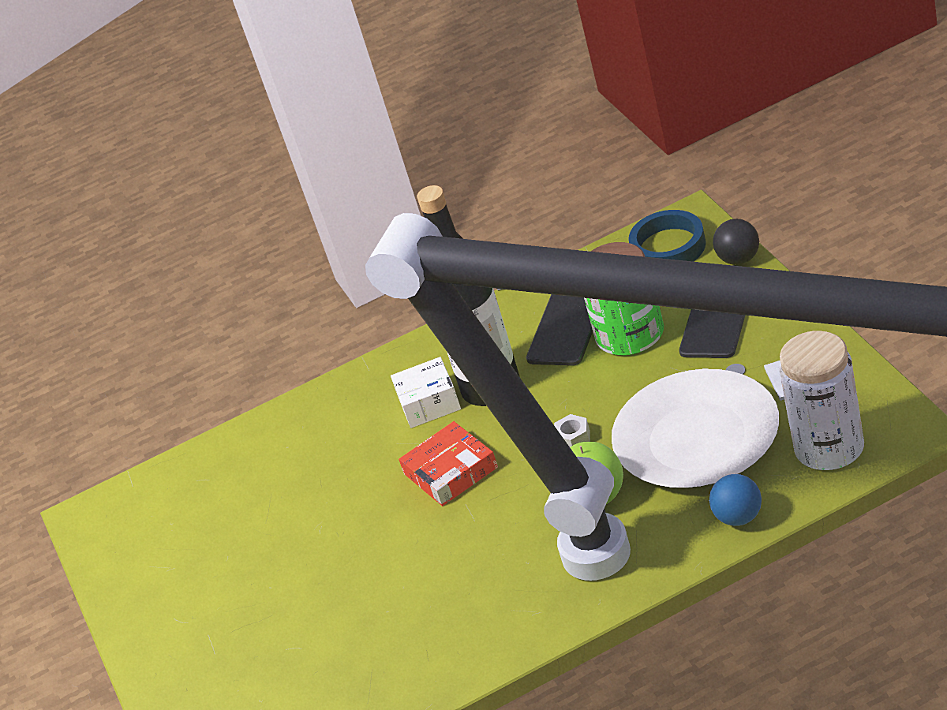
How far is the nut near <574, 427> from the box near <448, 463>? Roughly 0.16 metres.
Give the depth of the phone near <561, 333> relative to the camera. Roughly 2.48 metres.
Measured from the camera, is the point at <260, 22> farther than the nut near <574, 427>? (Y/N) Y.
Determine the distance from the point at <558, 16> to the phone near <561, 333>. Roughly 2.05 metres.
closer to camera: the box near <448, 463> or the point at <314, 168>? The box near <448, 463>.
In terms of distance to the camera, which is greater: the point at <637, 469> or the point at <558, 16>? The point at <558, 16>.
